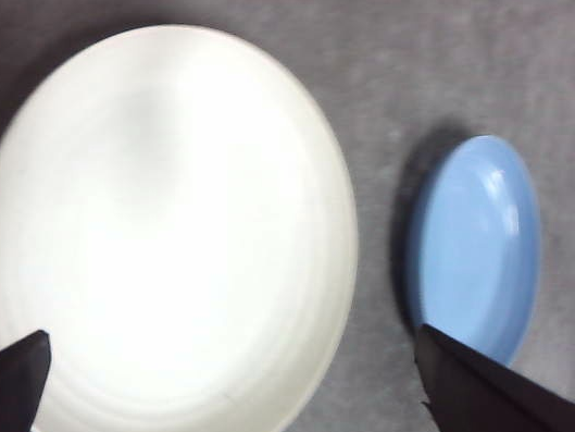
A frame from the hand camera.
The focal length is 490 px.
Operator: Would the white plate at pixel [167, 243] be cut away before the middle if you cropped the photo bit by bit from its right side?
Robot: no
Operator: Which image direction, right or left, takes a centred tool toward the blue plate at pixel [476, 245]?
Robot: right
